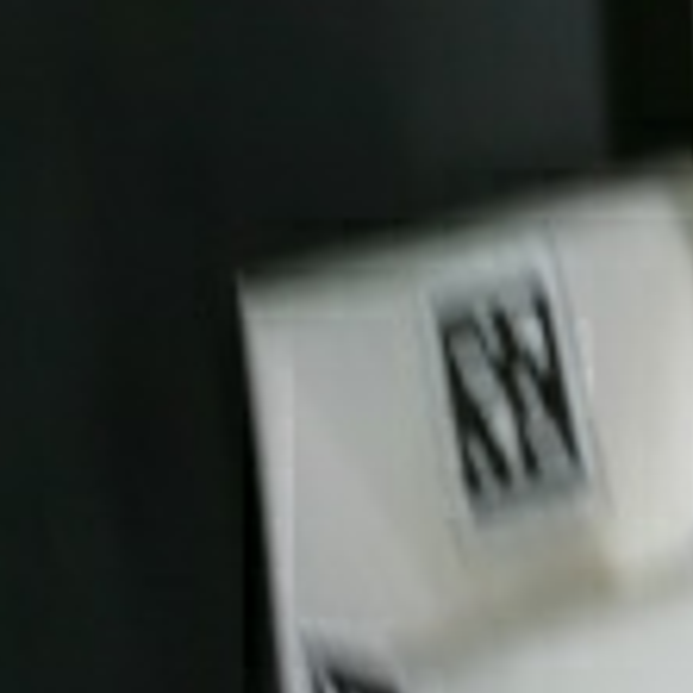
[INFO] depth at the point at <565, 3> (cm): 18
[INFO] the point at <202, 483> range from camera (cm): 19
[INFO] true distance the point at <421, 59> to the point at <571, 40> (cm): 3
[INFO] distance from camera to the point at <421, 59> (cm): 18
